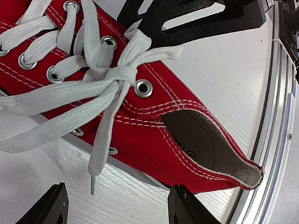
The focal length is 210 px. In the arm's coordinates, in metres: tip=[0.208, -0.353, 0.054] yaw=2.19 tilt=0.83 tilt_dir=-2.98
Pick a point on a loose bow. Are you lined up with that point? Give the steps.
Loose bow: pixel (123, 74)
Spot straight below the gripper: (90, 178)
Gap right in the picture ≈ -0.004 m
Gap up in the picture ≈ 0.056 m
Picture right, in the arm's axes = (cos(yaw), sin(yaw)) = (cos(2.19), sin(2.19)) = (-0.580, 0.814)
Picture up, in the arm's axes = (-sin(yaw), cos(yaw)) = (-0.814, -0.580)
Move = gap right * picture right + gap up * picture up = -0.004 * (-0.580, 0.814) + 0.056 * (-0.814, -0.580) = (-0.043, -0.036) m
New position = tip + move = (0.208, -0.353) + (-0.043, -0.036) = (0.165, -0.389) m
Distance to move = sqrt((-0.043)^2 + (-0.036)^2) = 0.056 m
Lined up (within 0.02 m)? 0.056 >= 0.02, so no
